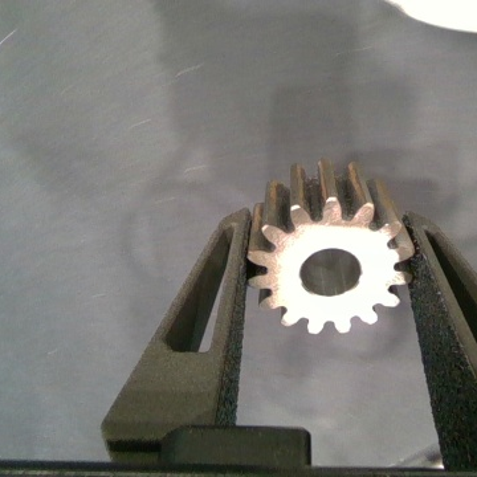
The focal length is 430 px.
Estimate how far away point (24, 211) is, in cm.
15.4
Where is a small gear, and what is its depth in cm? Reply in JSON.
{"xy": [331, 243], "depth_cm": 10.4}
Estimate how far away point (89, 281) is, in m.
0.170
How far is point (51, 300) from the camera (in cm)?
17.2
